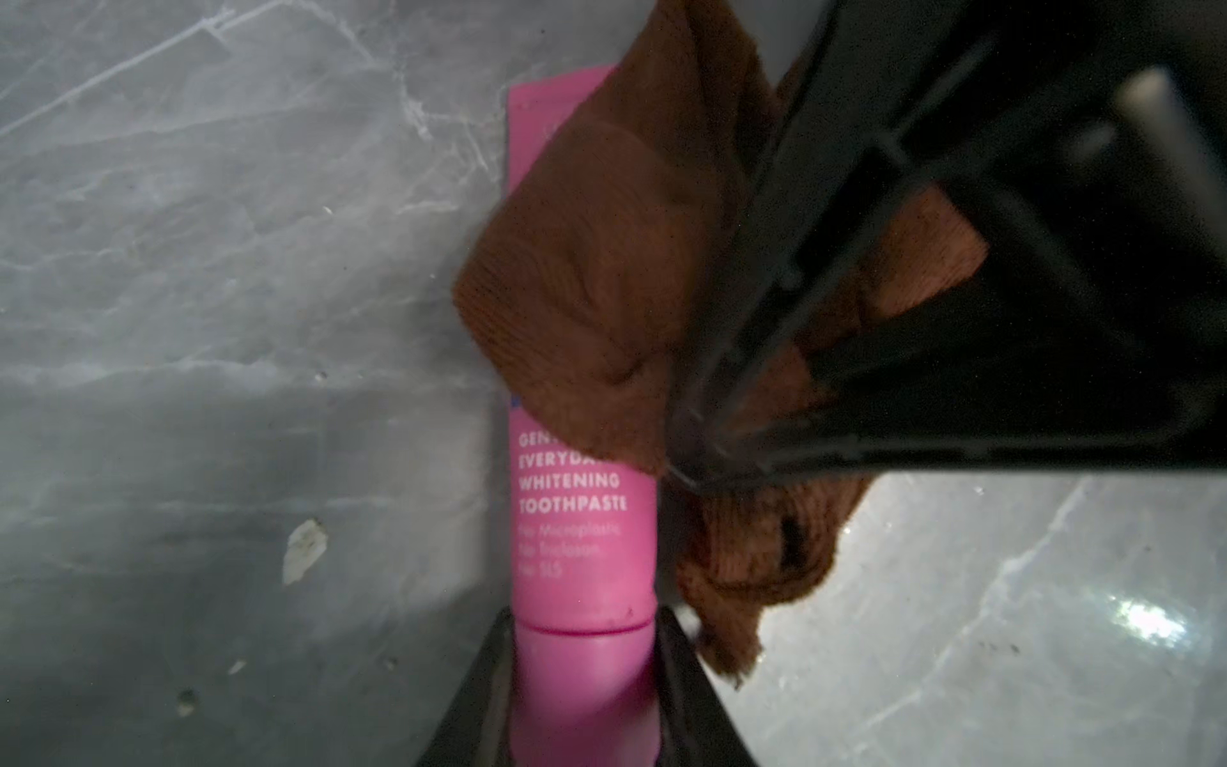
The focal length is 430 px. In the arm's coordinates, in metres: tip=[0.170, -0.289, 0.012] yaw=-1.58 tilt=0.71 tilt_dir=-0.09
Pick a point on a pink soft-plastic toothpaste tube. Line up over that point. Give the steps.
Pink soft-plastic toothpaste tube: pixel (576, 544)
Going straight down, the gripper lands at: (598, 627)
Error right in the picture ≈ -0.005 m
Error up in the picture ≈ 0.018 m
Picture right, in the arm's axes = (cos(yaw), sin(yaw)) = (cos(-1.58), sin(-1.58)) = (-0.009, -1.000)
Picture up, in the arm's axes = (-sin(yaw), cos(yaw)) = (1.000, -0.009)
Move = error right * picture right + error up * picture up = -0.005 * (-0.009, -1.000) + 0.018 * (1.000, -0.009) = (0.018, 0.005) m
Target = tip + move = (0.170, -0.289) + (0.018, 0.005) = (0.188, -0.284) m
Distance to move = sqrt(0.018^2 + 0.005^2) = 0.019 m
Already lined up (within 0.02 m)? 0.019 < 0.02, so yes
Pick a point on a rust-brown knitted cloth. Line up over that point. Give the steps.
Rust-brown knitted cloth: pixel (597, 278)
Going straight down, the gripper lands at: (598, 627)
Error right in the picture ≈ -0.002 m
Error up in the picture ≈ 0.065 m
Picture right, in the arm's axes = (cos(yaw), sin(yaw)) = (cos(-1.58), sin(-1.58)) = (-0.009, -1.000)
Picture up, in the arm's axes = (-sin(yaw), cos(yaw)) = (1.000, -0.009)
Move = error right * picture right + error up * picture up = -0.002 * (-0.009, -1.000) + 0.065 * (1.000, -0.009) = (0.065, 0.001) m
Target = tip + move = (0.170, -0.289) + (0.065, 0.001) = (0.235, -0.288) m
Distance to move = sqrt(0.065^2 + 0.001^2) = 0.065 m
Already lined up (within 0.02 m)? 0.065 >= 0.02, so no
